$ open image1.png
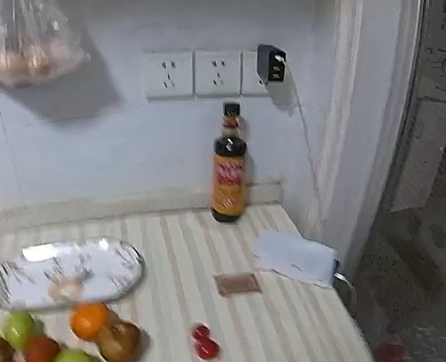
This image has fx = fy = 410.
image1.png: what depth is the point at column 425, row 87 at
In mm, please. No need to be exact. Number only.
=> 624
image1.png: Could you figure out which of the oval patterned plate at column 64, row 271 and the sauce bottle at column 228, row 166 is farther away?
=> sauce bottle
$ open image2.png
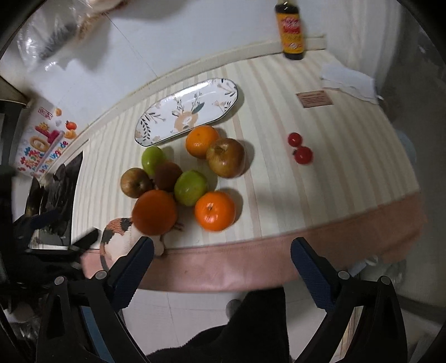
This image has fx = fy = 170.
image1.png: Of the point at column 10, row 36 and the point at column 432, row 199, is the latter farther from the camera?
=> Yes
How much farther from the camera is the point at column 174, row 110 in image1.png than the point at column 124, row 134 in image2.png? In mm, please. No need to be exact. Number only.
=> 300
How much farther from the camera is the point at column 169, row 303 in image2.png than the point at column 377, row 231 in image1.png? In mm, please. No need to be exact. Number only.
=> 243
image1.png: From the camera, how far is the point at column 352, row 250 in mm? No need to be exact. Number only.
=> 845
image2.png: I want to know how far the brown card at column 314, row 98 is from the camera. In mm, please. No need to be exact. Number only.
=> 296
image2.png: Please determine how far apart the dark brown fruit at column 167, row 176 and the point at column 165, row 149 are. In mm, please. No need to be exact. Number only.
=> 111
